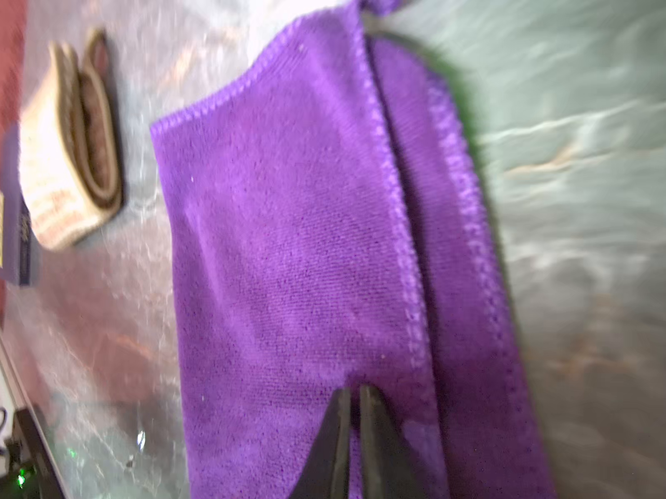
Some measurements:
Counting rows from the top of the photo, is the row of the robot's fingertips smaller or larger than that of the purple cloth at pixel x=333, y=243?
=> larger
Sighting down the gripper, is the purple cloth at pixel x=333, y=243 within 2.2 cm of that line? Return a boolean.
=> false
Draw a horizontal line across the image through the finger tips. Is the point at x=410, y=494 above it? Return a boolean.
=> false
